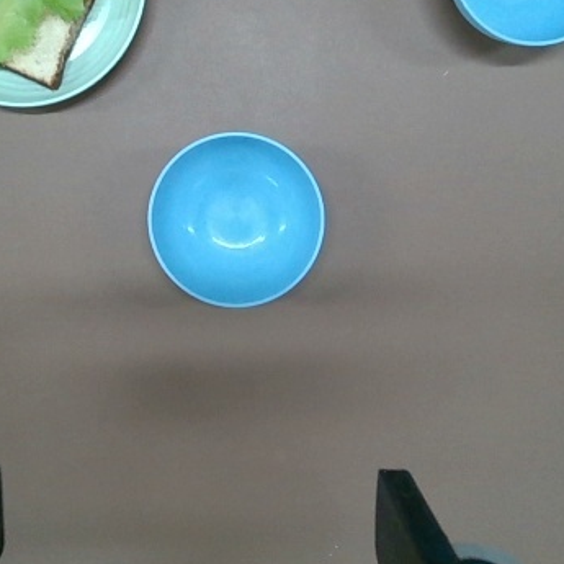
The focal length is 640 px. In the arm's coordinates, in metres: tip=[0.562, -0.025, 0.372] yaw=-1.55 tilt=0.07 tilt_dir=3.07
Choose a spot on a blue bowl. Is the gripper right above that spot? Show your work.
Blue bowl: at (237, 221)
Going straight down, the gripper lands at: (223, 247)
Offset right in the picture ≈ 0.012 m
Offset up in the picture ≈ 0.022 m
Picture right, in the arm's axes = (cos(yaw), sin(yaw)) = (cos(-1.55), sin(-1.55)) = (0.021, -1.000)
Picture up, in the arm's axes = (-sin(yaw), cos(yaw)) = (1.000, 0.021)
Move = offset right × picture right + offset up × picture up = 0.012 × (0.021, -1.000) + 0.022 × (1.000, 0.021) = (0.022, -0.012) m
Target = tip + move = (0.562, -0.025) + (0.022, -0.012) = (0.584, -0.037) m
Length of the move = √(0.022² + (-0.012)²) = 0.025 m
Lined up (within 0.02 m)? 0.025 ≥ 0.02, so no
